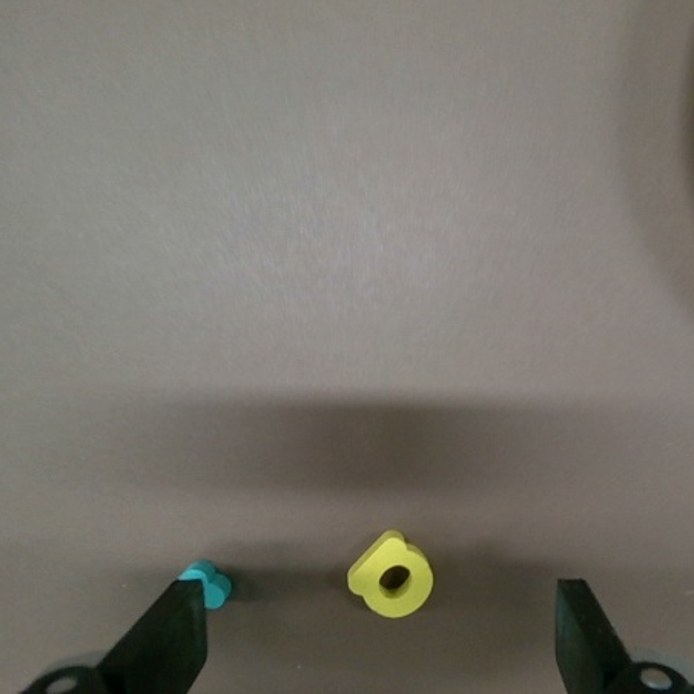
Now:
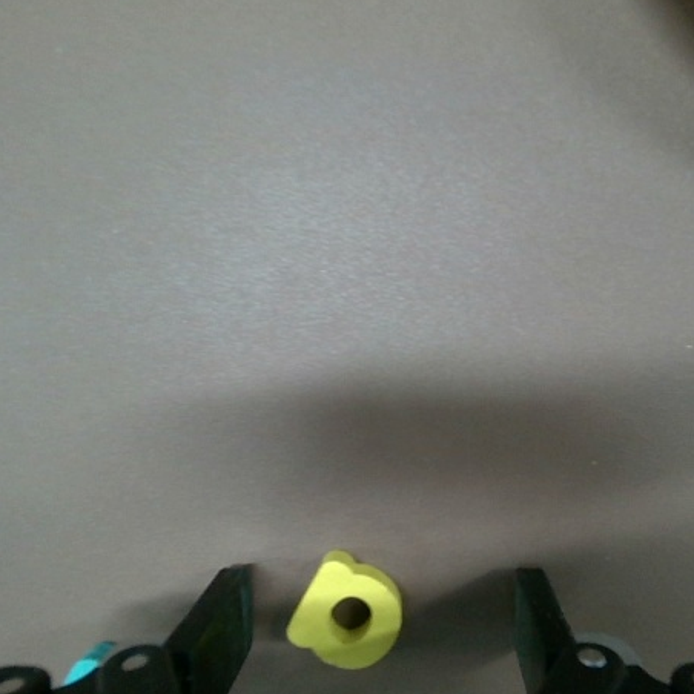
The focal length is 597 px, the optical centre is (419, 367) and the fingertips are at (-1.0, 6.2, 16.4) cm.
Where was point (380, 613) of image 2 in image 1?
[417, 579]
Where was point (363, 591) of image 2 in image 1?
[409, 563]
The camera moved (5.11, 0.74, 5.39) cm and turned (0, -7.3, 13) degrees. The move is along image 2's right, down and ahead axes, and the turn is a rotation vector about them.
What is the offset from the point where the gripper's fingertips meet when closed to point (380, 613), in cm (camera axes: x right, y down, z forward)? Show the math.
In image 1: (417, 579)
Lens distortion: small
Without the rotation = (417, 579) rotated by (0, 7.3, -13) degrees = (541, 568)
Shift in x = 541 − 380 = 161 px
Pixels from centre = 541 − 419 = 122 px
Depth = (focal length × move right − pixels from centre × move ahead) ÷ shift = (597 × 5.11 − 122 × 5.39) ÷ 161 = (3050.67 − 657.58) ÷ 161 = 2393.09 ÷ 161 = 14.9 cm
Right of the camera = (x − centre x) × depth ÷ focal length = (380 − 419) × 14.9 ÷ 597 = -1.0 cm
Down from the camera = (y − centre y) × depth ÷ focal length = (613 − 367) × 14.9 ÷ 597 = 6.1 cm
From the fingertips = (right, down, depth) − fingertips = (-1.0, 6.1, 14.9) − (-1.0, 6.2, 16.4) = (0.0, -0.1, -1.5) cm
If I closed now, would that point be between the fingertips? yes
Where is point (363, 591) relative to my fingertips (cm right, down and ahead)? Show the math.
In image 1: (409, 563)
Lens distortion: small
Without the rotation = (409, 563) rotated by (0, 7.3, -13) degrees = (530, 554)
Shift in x = 530 − 363 = 167 px
Pixels from centre = 530 − 419 = 111 px
Depth = (focal length × move right − pixels from centre × move ahead) ÷ shift = (597 × 5.11 − 111 × 5.39) ÷ 167 = (3050.67 − 598.29) ÷ 167 = 2452.38 ÷ 167 = 14.7 cm
Right of the camera = (x − centre x) × depth ÷ focal length = (363 − 419) × 14.7 ÷ 597 = -1.4 cm
Down from the camera = (y − centre y) × depth ÷ focal length = (591 − 367) × 14.7 ÷ 597 = 5.5 cm
From the fingertips = (right, down, depth) − fingertips = (-1.4, 5.5, 14.7) − (-1.0, 6.2, 16.4) = (-0.4, -0.7, -1.7) cm
If I closed now, would that point be between the fingertips? yes
